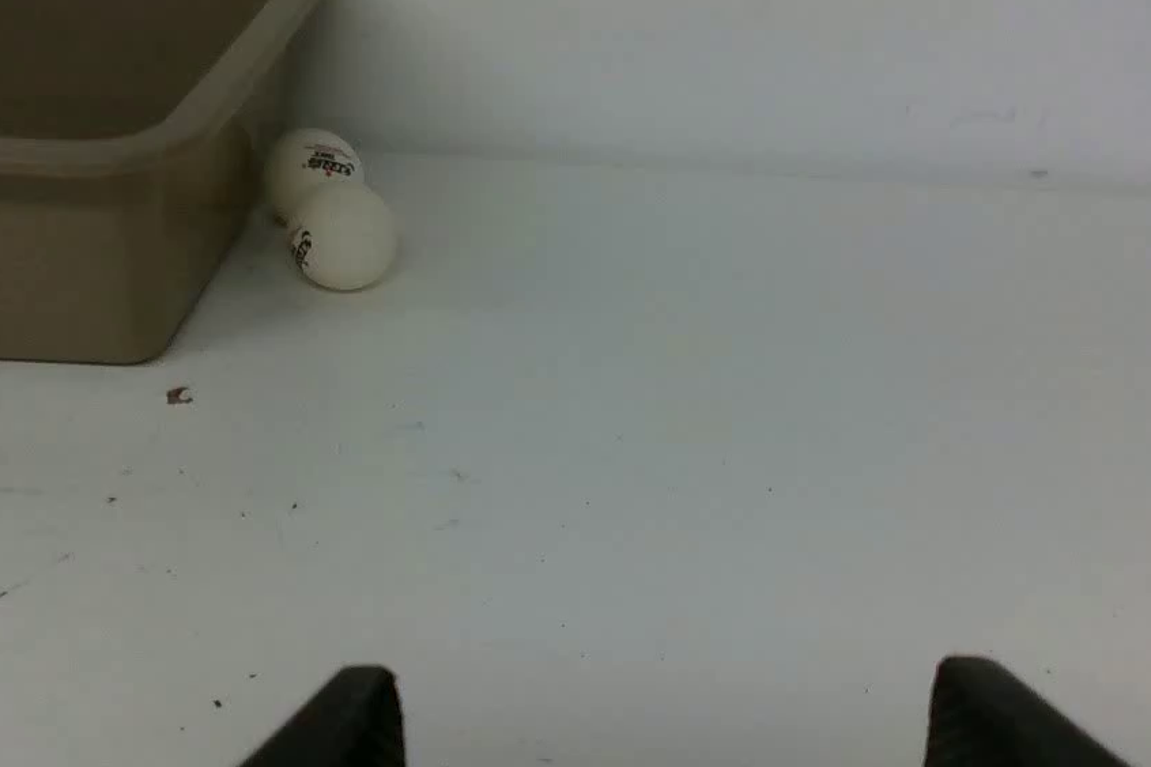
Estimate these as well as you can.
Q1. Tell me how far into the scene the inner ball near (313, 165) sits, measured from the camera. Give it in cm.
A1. Somewhere near 49.0 centimetres.

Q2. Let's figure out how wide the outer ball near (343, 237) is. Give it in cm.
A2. It measures about 3.9 centimetres.

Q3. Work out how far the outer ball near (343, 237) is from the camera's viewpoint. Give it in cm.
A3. 46.0 centimetres from the camera.

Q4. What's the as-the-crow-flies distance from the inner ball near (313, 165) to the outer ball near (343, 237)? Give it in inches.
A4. ~1.9 inches

